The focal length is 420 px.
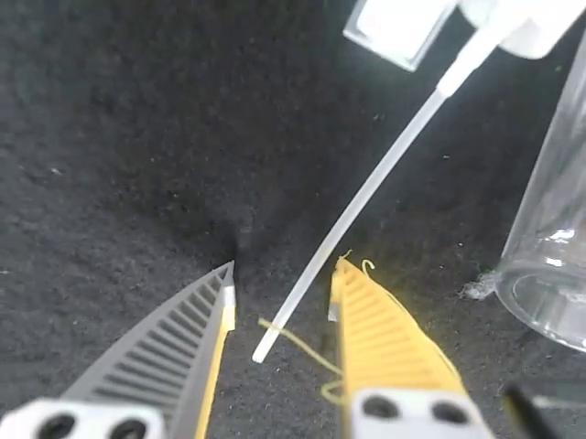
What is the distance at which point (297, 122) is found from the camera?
105mm

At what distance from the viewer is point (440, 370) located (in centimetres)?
8.7

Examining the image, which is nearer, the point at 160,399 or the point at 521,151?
the point at 160,399

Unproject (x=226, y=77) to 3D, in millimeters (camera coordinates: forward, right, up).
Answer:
(99, -14, 33)

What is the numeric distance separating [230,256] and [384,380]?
0.056 metres

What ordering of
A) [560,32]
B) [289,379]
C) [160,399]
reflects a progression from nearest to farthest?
[160,399]
[560,32]
[289,379]

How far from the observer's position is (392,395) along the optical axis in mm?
77

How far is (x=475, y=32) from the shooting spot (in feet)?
0.336

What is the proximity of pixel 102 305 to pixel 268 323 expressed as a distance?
5.2 centimetres

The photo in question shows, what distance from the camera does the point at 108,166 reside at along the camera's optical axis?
0.107 metres

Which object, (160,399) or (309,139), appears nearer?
(160,399)

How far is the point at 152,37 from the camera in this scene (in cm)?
9.4

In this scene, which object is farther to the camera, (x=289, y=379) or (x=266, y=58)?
(x=289, y=379)

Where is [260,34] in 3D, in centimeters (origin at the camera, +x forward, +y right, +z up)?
(9.5, -0.5, 4.1)

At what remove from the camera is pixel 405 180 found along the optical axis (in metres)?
0.118

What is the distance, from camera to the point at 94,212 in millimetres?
113

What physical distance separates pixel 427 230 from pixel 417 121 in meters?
0.036

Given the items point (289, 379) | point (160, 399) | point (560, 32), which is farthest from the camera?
point (289, 379)

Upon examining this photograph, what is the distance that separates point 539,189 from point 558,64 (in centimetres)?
3.6

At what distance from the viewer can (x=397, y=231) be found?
127 mm

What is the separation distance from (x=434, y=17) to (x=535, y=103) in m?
0.038

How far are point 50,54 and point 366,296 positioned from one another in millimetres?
97

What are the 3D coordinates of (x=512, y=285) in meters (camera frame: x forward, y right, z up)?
(0.139, 0.076, -0.024)
